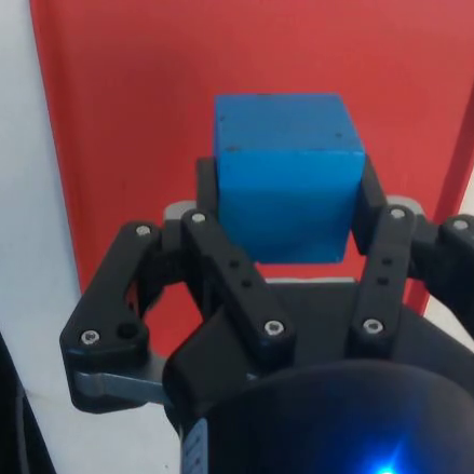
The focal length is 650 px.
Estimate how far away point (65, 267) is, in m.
0.505
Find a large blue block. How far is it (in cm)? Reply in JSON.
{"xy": [284, 173], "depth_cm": 19.5}
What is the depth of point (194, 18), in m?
0.365
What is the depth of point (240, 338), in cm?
14.3
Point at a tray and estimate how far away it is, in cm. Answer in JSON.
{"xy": [123, 97], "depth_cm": 40.0}
